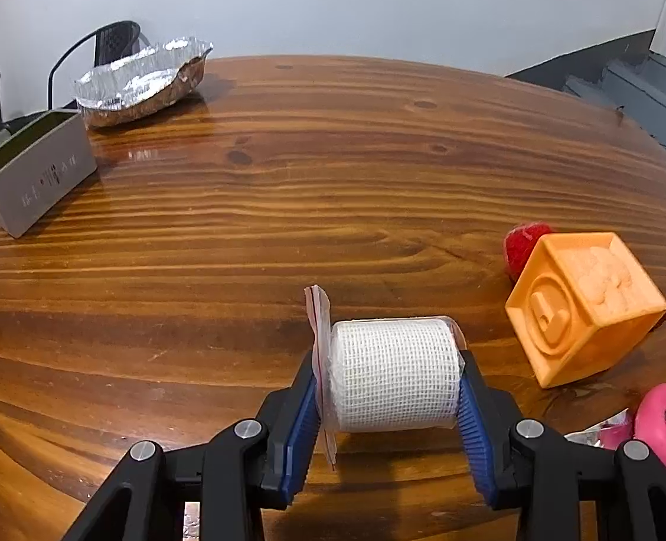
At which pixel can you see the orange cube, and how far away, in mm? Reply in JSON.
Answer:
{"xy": [581, 308], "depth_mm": 118}

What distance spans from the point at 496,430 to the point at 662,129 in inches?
66.41

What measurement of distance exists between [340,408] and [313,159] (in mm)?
222

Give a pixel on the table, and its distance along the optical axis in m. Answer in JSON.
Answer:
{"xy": [325, 181], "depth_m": 0.259}

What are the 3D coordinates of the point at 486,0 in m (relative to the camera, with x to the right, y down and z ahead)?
(0.648, -1.246, 1.218)

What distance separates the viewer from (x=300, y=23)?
55.60 inches

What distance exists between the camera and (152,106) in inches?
13.14

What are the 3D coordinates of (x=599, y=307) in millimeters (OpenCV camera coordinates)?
(105, 15, 116)

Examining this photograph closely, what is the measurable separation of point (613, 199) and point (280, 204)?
30.7 centimetres

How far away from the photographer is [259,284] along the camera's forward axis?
0.191 meters

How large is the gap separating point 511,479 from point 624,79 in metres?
2.009

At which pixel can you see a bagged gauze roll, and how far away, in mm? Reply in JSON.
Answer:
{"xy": [395, 373], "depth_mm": 97}

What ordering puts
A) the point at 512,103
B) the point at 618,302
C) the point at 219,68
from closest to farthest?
the point at 618,302, the point at 512,103, the point at 219,68

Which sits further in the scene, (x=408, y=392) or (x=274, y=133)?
(x=274, y=133)

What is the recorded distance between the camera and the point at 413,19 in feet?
4.420

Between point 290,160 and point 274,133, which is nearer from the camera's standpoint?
point 290,160

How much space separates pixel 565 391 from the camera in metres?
0.145

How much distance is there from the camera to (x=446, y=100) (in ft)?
1.300

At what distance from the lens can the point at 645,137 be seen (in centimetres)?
43.6

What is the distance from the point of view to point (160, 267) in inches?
7.83
